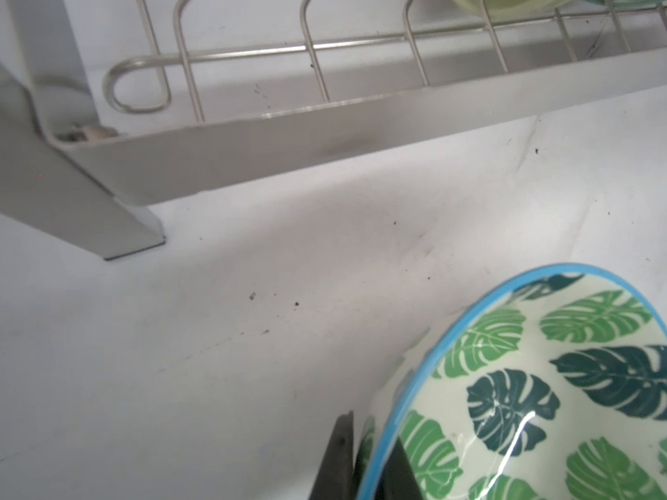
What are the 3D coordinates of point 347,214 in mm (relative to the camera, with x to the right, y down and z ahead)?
(7, -14, 140)

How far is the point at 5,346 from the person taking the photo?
11.2cm

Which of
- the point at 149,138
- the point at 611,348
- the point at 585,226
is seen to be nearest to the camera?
the point at 149,138

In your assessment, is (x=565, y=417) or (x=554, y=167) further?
(x=554, y=167)

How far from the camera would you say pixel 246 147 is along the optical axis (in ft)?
0.250

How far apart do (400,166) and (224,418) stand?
121 mm

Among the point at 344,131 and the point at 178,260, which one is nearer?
the point at 344,131

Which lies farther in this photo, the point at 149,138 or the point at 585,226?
the point at 585,226

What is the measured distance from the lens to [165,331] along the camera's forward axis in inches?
4.73

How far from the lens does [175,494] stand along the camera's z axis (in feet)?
0.368

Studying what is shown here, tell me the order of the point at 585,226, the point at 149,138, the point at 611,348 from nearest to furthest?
1. the point at 149,138
2. the point at 611,348
3. the point at 585,226

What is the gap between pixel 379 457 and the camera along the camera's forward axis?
0.064 metres

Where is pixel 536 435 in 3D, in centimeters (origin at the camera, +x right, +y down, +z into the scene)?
(8.4, 7.2, 12.4)

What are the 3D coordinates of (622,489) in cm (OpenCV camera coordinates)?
(10.3, 8.0, 10.3)

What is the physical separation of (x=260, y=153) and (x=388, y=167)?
0.082 meters

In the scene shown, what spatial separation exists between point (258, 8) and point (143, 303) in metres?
0.124

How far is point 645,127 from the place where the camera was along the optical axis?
0.192m

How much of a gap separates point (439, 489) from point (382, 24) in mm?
196

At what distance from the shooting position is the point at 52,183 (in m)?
0.068

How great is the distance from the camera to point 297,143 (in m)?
0.081

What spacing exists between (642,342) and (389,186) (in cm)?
11.0

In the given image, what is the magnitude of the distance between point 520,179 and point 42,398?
0.705ft

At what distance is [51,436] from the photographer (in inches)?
4.32
